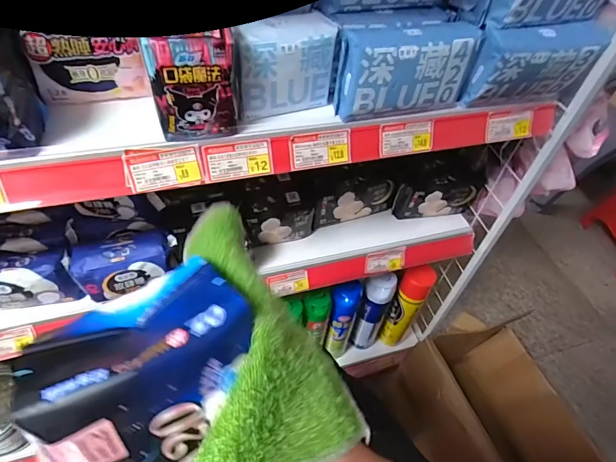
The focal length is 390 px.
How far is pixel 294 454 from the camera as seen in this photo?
0.582ft

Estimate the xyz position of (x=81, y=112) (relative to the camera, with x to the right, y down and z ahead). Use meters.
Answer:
(-0.250, -0.131, 0.430)

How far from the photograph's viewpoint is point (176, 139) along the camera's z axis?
403 millimetres

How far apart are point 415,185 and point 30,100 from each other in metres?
0.563

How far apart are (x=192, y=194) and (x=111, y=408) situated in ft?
1.674

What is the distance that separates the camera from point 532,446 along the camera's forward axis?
857 mm

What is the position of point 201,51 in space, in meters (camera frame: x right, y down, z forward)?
(-0.093, -0.157, 0.342)

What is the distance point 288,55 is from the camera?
0.398m

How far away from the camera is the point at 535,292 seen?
124.1 centimetres

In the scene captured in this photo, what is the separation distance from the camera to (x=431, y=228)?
818mm

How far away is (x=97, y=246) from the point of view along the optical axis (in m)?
0.528

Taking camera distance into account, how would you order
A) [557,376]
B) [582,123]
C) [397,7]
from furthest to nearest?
1. [557,376]
2. [582,123]
3. [397,7]

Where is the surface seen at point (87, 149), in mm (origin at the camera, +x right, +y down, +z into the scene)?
(-229, -85, 403)

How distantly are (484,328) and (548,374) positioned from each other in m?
0.282

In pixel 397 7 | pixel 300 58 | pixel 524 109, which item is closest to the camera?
pixel 300 58

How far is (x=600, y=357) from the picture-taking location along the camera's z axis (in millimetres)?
1105

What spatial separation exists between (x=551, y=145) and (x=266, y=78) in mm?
418

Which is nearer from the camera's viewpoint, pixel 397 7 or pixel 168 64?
pixel 168 64

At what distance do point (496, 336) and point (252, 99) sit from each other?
0.855 m

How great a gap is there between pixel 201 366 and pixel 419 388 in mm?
752

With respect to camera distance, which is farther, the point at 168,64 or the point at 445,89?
the point at 445,89

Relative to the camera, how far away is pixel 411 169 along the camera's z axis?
0.702 m
